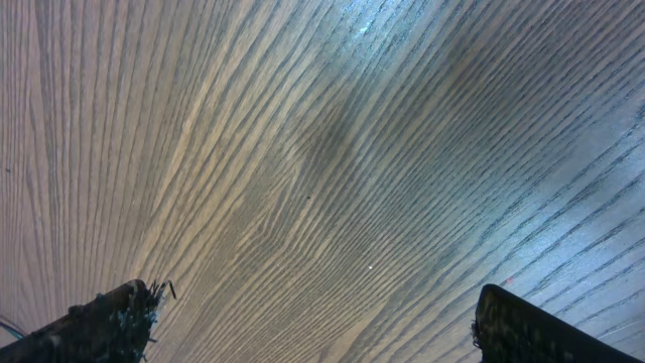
Question: Which is at less depth: the point at (219, 44) or the point at (595, 211)?
Answer: the point at (595, 211)

Question: In this picture, how far from the camera is the point at (190, 107) (centimetres)?
Answer: 19.3 centimetres

Question: Find the depth of the point at (330, 36). Measure in centimetres.
Answer: 15.1 centimetres

Question: What's the z-distance of the point at (480, 143) from the camera (centimetres)?
Answer: 14.7 centimetres

Question: For the point at (78, 161) and the point at (514, 331), how much farther from the camera is the first (centimetres)?
Answer: 17.2 centimetres

